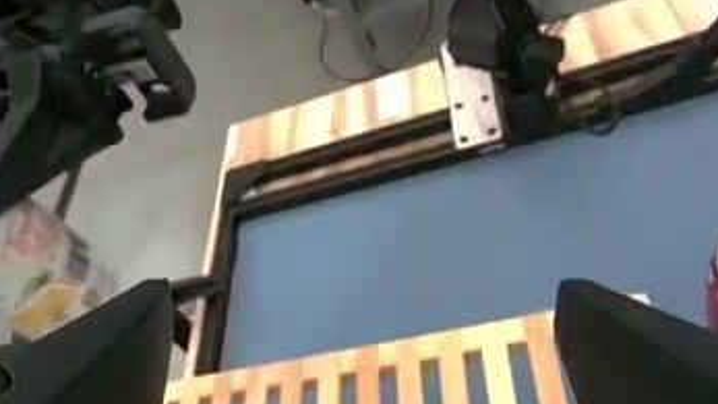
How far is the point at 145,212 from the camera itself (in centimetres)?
222.9

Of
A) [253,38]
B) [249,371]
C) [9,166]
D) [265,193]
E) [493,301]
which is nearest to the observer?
[9,166]

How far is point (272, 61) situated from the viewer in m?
2.528

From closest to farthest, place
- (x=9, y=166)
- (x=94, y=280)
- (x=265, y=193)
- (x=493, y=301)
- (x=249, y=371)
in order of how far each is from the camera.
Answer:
(x=9, y=166) → (x=94, y=280) → (x=249, y=371) → (x=493, y=301) → (x=265, y=193)

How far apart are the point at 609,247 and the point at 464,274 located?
0.420 feet

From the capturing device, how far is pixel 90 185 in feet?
8.111

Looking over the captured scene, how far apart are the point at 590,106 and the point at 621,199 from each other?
110mm

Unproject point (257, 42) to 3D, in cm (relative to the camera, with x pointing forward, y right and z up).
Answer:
(266.6, -41.2, 64.2)

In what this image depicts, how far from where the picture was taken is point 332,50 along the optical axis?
2421 mm

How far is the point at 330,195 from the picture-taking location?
2.541 feet

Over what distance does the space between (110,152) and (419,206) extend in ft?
7.017

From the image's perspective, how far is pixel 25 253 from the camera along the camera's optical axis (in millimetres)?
313

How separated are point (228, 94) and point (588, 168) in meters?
2.007

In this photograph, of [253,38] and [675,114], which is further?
[253,38]

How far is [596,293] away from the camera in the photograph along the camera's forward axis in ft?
0.333

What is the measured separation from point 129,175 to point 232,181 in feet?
5.625

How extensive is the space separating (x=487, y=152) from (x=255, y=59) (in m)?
2.006

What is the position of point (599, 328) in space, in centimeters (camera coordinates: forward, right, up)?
(9.6, 3.3, -1.8)

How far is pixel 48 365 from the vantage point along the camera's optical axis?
72 mm

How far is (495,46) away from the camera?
2.090ft

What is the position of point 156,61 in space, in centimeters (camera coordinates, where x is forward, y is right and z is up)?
(31.2, -9.7, 6.7)

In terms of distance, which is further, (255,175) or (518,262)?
(255,175)

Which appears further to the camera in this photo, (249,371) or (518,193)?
(518,193)
